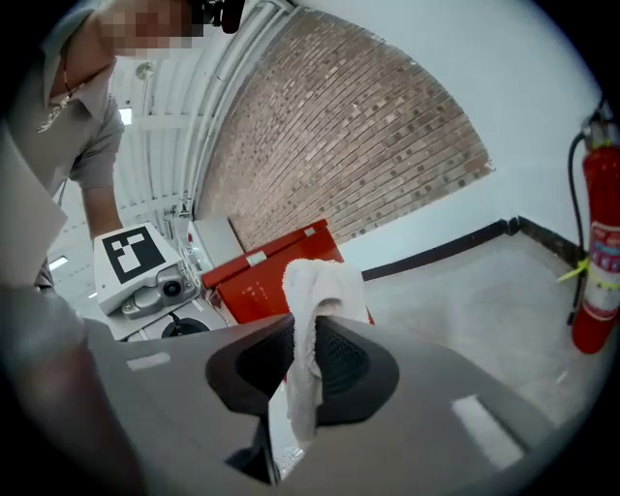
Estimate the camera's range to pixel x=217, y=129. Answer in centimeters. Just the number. 160.3
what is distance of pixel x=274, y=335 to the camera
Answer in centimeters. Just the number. 7.9
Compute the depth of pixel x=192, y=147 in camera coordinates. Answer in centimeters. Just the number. 163.8
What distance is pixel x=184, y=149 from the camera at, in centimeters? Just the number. 155.3
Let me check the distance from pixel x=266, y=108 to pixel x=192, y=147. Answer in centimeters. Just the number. 145.4
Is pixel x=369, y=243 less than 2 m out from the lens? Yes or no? Yes
